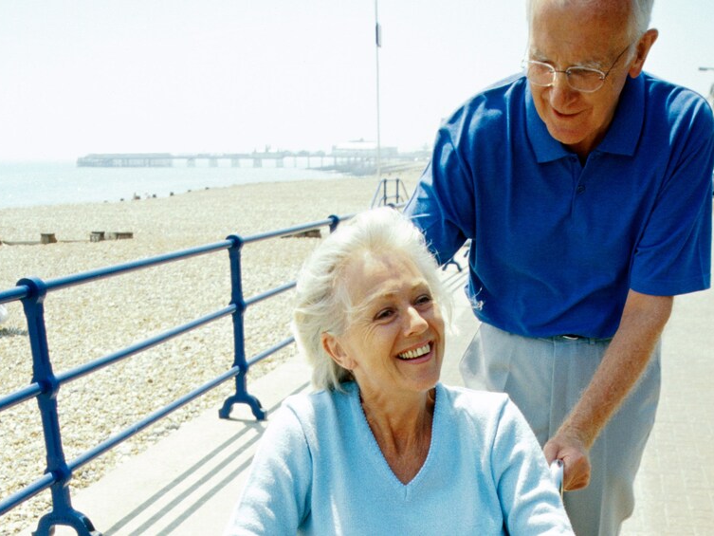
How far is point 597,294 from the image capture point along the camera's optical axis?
1.54 meters

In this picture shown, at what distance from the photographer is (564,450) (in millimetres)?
1359

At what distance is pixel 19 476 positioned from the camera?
4.08m

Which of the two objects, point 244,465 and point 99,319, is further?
point 99,319

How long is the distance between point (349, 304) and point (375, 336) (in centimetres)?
9

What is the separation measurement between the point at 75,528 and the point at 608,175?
243 centimetres

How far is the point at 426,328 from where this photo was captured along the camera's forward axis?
4.63 ft

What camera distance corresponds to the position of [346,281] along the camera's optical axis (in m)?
1.45

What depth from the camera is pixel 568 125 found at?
4.55 ft

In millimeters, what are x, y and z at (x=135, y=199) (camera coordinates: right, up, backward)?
(-13493, 4167, -41123)

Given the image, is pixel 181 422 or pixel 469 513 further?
pixel 181 422

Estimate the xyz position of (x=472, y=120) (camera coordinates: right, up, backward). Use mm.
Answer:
(285, 361, -1598)

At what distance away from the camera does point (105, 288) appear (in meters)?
10.7

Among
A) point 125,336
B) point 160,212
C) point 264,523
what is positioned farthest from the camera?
point 160,212

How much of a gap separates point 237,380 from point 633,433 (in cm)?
278

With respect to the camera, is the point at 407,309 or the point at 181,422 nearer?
the point at 407,309

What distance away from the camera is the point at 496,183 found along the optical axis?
1.57m

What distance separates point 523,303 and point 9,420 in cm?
462

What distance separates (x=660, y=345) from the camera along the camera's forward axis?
1676 mm

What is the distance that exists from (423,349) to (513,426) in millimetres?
261

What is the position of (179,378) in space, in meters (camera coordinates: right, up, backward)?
(-1.54, -0.96, -5.85)

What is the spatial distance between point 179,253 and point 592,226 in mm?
2295

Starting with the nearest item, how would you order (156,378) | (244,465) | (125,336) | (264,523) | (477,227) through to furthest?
(264,523), (477,227), (244,465), (156,378), (125,336)
